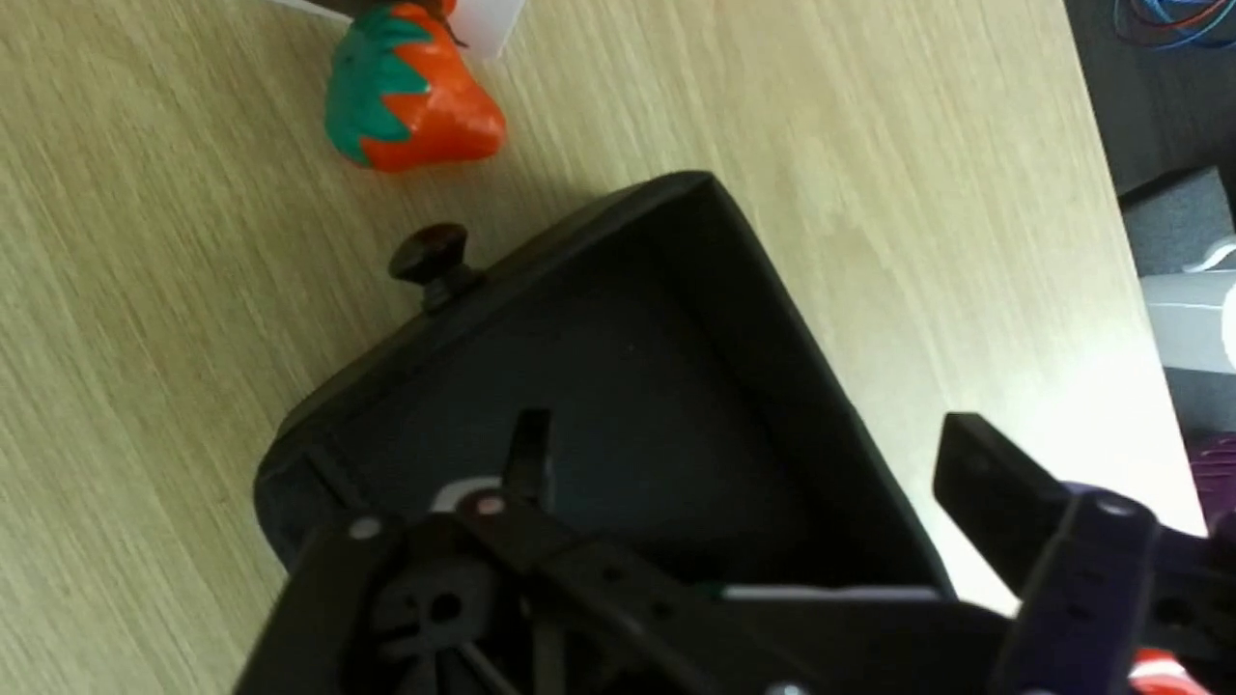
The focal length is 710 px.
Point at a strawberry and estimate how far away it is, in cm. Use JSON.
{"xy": [414, 93], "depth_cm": 18.3}
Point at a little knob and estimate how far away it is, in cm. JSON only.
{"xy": [430, 252], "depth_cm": 18.4}
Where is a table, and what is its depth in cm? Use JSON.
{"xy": [194, 309], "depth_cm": 20.5}
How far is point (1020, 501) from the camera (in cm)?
12.9
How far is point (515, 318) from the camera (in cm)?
22.8
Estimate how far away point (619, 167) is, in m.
0.238
